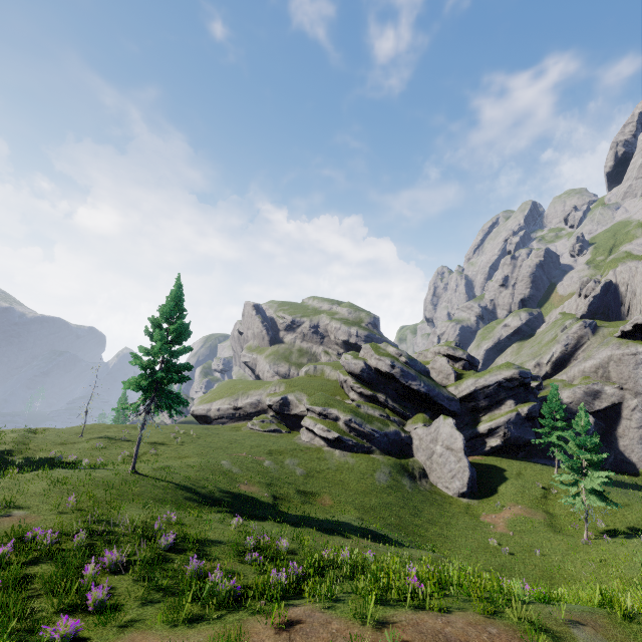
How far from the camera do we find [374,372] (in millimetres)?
49281

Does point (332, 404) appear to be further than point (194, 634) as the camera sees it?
Yes

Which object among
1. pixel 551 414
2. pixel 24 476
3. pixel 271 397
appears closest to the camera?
pixel 24 476

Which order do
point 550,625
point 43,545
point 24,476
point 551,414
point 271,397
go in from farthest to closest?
point 271,397, point 551,414, point 24,476, point 43,545, point 550,625

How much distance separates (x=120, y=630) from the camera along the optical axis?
27.2 ft

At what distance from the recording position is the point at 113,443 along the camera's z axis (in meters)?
33.9

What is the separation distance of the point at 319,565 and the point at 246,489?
14.1 meters

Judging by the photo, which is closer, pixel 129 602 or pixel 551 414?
pixel 129 602

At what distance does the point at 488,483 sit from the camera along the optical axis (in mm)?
38625

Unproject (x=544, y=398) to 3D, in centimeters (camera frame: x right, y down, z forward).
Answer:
(3422, 1192, 4922)

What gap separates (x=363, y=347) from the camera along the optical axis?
5212 cm

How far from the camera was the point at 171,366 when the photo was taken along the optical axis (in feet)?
80.7

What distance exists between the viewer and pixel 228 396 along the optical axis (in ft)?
186

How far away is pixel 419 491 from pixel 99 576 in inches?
1311

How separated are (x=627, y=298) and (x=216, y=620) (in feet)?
296

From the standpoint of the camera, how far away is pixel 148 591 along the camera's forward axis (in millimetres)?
10234

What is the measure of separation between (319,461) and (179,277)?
1003 inches

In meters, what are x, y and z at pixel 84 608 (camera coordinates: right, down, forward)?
(-6.74, 8.20, 9.16)

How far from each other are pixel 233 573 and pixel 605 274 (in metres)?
93.7

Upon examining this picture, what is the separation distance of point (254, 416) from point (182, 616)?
46.6 meters

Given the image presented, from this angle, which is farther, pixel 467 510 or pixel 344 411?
pixel 344 411

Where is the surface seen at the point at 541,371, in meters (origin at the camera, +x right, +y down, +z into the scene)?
(41.07, 9.45, 59.88)

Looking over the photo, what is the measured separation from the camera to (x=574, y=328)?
62.7 metres
